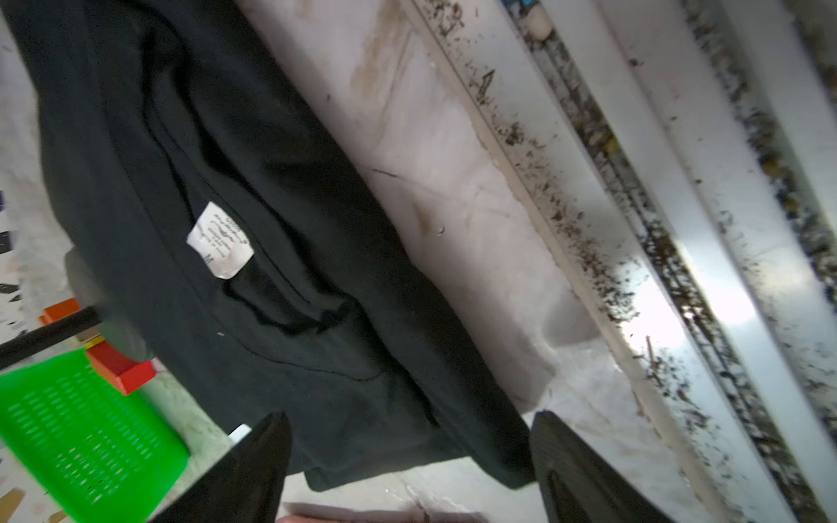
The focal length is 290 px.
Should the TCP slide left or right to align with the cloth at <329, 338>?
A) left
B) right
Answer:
A)
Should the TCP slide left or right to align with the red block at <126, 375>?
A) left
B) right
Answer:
A)
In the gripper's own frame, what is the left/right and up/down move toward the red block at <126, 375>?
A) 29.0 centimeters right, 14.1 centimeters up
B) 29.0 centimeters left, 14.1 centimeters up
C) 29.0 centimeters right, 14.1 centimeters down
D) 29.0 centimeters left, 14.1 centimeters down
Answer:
D)
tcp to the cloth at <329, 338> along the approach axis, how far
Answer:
2.9 centimeters
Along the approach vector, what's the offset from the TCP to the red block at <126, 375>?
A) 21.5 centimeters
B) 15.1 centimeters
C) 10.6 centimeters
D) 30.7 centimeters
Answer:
B)
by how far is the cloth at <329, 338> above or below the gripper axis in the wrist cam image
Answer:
0.9 centimeters up
